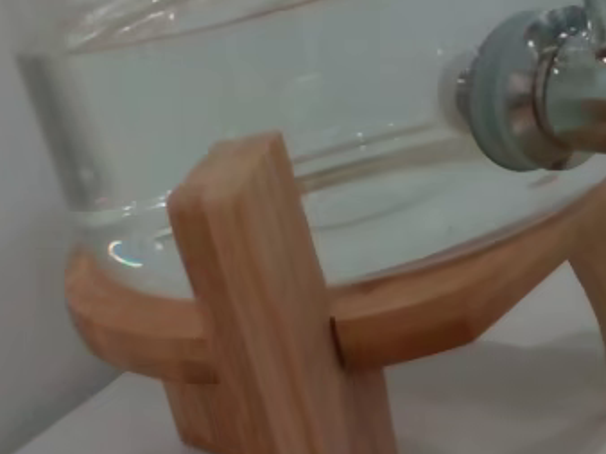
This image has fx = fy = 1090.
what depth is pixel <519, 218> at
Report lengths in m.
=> 0.235
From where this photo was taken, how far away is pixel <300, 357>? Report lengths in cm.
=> 20.1
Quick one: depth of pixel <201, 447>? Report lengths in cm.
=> 38.4
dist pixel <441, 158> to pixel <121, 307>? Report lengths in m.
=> 0.081
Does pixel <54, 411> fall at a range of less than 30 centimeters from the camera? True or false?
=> False.
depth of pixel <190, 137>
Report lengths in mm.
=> 225
